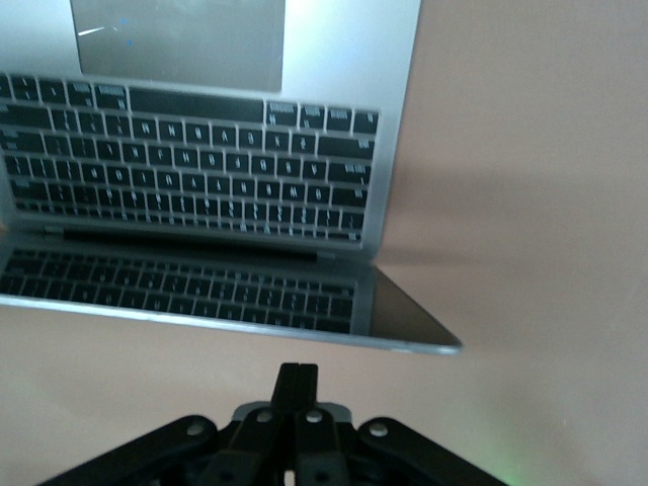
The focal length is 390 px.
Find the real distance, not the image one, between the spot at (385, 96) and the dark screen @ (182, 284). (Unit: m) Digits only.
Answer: 0.188
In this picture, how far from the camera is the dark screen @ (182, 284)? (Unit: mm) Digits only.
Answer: 264
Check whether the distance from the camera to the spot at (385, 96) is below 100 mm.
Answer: Nope
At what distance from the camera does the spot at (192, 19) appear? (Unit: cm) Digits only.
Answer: 24.9
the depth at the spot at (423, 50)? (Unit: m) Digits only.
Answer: 0.263
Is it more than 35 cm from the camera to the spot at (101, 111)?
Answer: Nope
